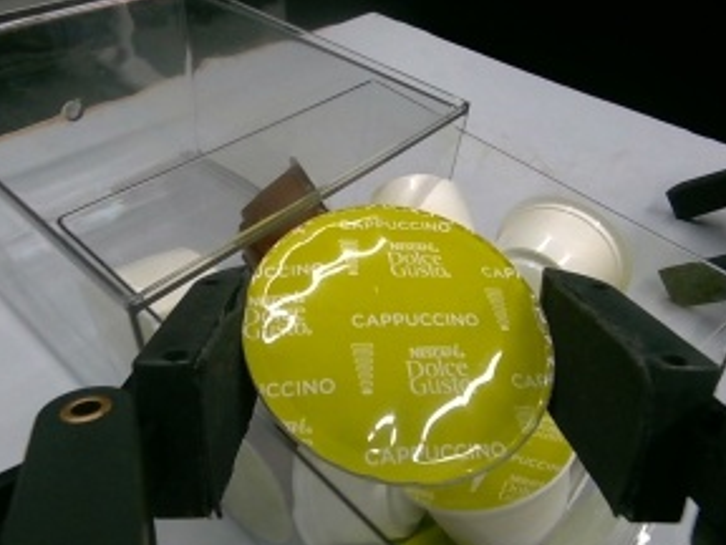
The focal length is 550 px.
In this picture, how far from the camera is point (x=449, y=109) (meters)?
0.218
closest to cam between point (x=447, y=404) and point (x=444, y=198)?
point (x=447, y=404)
is the capsule at (x=397, y=341) closer than 0.05 m to the camera
No
what depth is point (x=318, y=324) at
Measure in meters.
0.090
I want to know how far point (x=379, y=425) is from the camera. Measure in meters.
0.084
How far does the camera sit from point (x=160, y=440) (meters)?
0.071
how far away is point (x=623, y=417) from the camera in this shot
Measure in meters.
0.076
